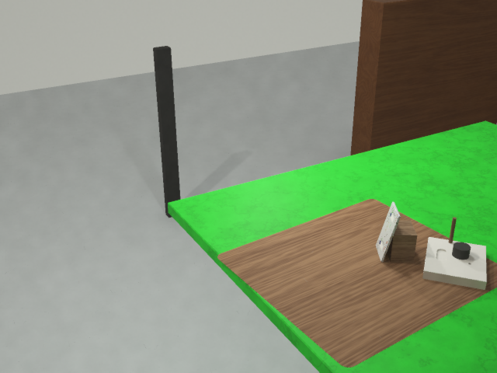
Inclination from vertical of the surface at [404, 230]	90 deg
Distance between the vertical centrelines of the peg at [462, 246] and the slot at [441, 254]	3.6 cm
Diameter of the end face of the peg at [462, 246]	3.2 cm
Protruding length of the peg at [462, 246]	2.1 cm
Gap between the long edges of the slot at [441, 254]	1.9 cm
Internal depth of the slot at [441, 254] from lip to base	0.3 cm
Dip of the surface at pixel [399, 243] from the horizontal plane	90 deg
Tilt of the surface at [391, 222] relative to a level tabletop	78 deg
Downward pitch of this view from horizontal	26 deg
